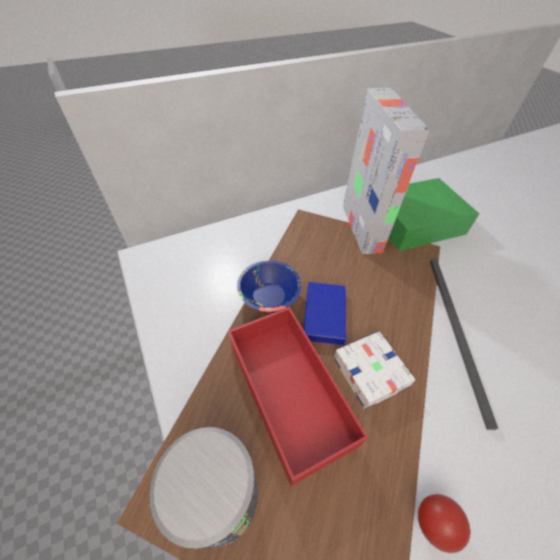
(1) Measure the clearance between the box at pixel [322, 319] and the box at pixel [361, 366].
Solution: 0.010 m.
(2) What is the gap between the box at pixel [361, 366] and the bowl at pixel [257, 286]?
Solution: 0.083 m.
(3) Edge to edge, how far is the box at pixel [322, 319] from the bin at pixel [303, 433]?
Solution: 0.005 m.
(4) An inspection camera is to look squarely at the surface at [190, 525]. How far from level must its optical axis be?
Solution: 90 degrees.
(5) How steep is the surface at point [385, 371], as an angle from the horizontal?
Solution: 0 degrees.
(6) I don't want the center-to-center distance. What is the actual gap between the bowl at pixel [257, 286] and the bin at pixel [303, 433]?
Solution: 0.006 m.
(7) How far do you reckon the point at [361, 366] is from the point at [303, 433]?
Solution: 0.101 m.
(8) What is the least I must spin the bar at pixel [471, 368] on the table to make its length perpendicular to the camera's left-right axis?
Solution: 1 degree.
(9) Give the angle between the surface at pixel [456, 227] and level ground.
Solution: 90 degrees.
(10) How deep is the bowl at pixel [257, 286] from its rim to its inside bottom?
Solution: 0.025 m.
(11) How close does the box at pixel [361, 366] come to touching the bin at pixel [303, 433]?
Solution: 0.028 m.
